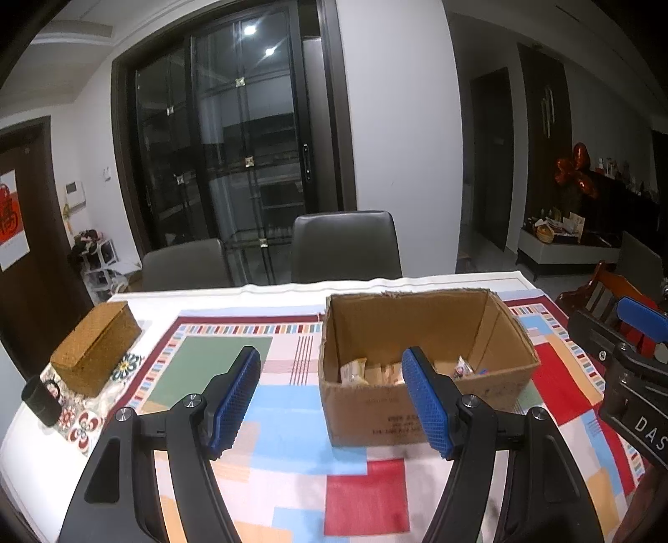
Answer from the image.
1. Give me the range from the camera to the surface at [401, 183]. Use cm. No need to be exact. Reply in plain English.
The surface at [401, 183] lies at roughly 121 cm from the camera.
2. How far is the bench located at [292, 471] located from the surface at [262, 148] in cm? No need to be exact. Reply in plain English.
The vector from the bench located at [292, 471] to the surface at [262, 148] has a length of 144 cm.
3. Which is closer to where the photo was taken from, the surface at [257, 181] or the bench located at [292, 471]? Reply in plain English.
For the surface at [257, 181] versus the bench located at [292, 471], closer to the camera is the bench located at [292, 471].
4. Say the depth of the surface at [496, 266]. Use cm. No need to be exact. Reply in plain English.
In camera coordinates, the surface at [496, 266] has a depth of 211 cm.
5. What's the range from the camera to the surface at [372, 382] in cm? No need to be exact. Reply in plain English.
The depth of the surface at [372, 382] is 36 cm.
